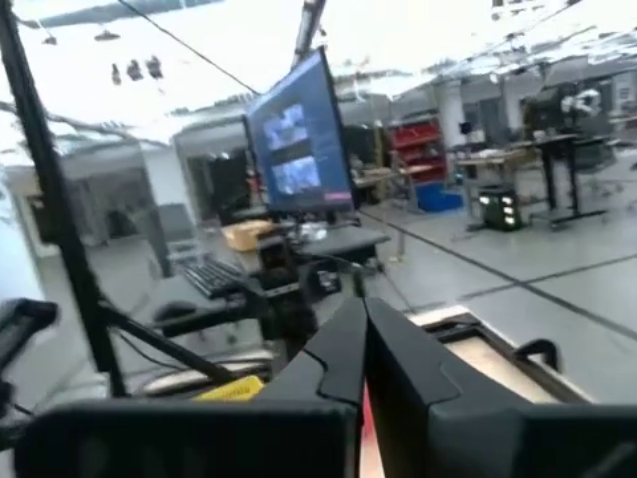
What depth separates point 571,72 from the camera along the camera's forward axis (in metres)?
4.478

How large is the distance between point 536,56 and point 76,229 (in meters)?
5.019

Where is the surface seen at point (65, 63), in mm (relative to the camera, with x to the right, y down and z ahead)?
(-2227, -1549, 3777)

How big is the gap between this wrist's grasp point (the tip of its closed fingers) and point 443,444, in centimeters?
5.7

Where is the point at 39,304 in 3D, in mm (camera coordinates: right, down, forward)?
(-629, 148, 964)

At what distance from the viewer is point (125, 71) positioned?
154.59 inches

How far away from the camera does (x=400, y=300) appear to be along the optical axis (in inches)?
117.32

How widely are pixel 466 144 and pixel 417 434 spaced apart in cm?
511.9

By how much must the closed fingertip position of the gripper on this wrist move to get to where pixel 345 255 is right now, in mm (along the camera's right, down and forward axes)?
(68, 29, 1148)

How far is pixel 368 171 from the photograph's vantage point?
4.898 meters

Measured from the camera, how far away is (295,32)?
4.028 metres

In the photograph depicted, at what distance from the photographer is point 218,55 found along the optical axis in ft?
13.114

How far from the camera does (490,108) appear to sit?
15.399 ft

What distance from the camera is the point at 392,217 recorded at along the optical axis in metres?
5.066

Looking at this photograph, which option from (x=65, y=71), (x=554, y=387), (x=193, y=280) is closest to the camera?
(x=554, y=387)

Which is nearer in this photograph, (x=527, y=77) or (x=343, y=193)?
(x=343, y=193)

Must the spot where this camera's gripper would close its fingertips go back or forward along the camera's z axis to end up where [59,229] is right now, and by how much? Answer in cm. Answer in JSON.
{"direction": "forward", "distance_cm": 63.4}

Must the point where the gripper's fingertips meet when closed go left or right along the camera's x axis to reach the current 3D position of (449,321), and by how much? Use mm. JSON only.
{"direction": "right", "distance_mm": 270}

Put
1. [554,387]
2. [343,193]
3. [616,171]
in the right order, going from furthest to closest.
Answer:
[616,171], [343,193], [554,387]

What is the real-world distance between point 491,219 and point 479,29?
6.799 feet

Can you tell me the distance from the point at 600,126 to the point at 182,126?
394.4 centimetres

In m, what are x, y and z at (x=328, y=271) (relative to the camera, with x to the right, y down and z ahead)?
(0.016, 0.052, 0.695)

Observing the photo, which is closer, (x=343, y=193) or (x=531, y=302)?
(x=343, y=193)

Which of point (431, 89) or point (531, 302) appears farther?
point (431, 89)

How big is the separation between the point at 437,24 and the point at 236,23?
7.000 ft

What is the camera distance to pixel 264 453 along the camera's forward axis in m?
0.035

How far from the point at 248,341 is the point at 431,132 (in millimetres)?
4243
